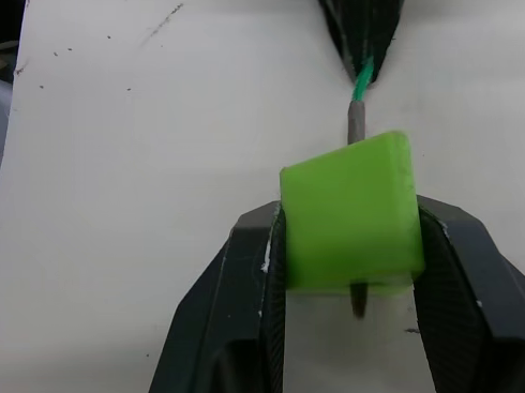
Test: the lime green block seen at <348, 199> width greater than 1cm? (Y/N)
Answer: Y
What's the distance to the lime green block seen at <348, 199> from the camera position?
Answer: Roughly 8.2cm
